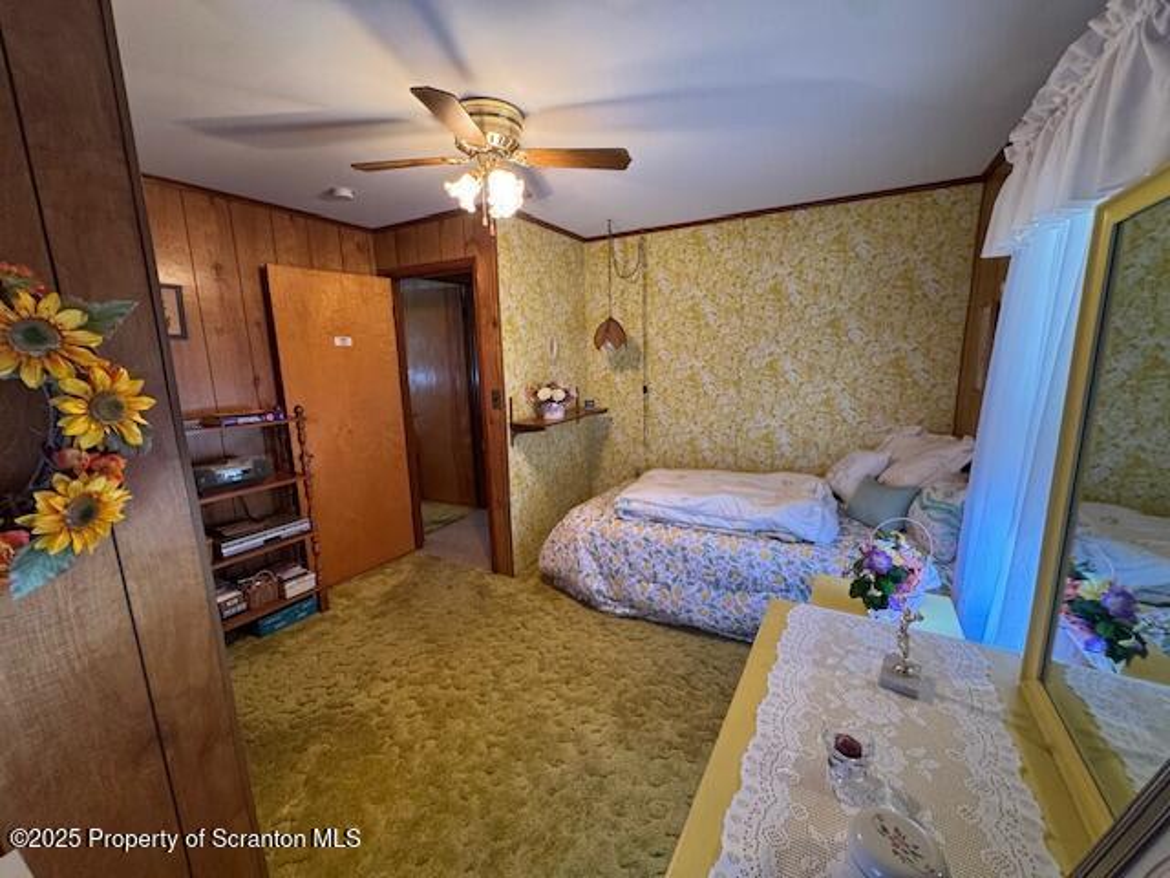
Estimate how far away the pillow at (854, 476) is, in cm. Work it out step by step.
Edges: (835, 496), (888, 452)
Physical size: about 39.9 cm
Size in pixels = sqrt((888 - 835)^2 + (496 - 452)^2) = 69 px
Focal length: about 450 px
Distance = focal length * physical size / size in pixels = 450 * 39.9 / 69 = 260.2 cm
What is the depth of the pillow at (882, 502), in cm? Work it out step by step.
Edges: (844, 504), (912, 503)
Physical size: about 35.1 cm
Size in pixels = sqrt((912 - 844)^2 + (504 - 503)^2) = 68 px
Distance = focal length * physical size / size in pixels = 450 * 35.1 / 68 = 232.3 cm
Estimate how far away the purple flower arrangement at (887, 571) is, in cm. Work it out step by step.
Edges: (887, 530), (887, 610)
Physical size: about 20.9 cm
Size in pixels = 610 - 530 = 80 px
Distance = focal length * physical size / size in pixels = 450 * 20.9 / 80 = 117.6 cm
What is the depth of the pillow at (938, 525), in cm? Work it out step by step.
Edges: (948, 480), (938, 563)
Physical size: about 36.4 cm
Size in pixels = sqrt((948 - 938)^2 + (563 - 480)^2) = 84 px
Distance = focal length * physical size / size in pixels = 450 * 36.4 / 84 = 195.0 cm
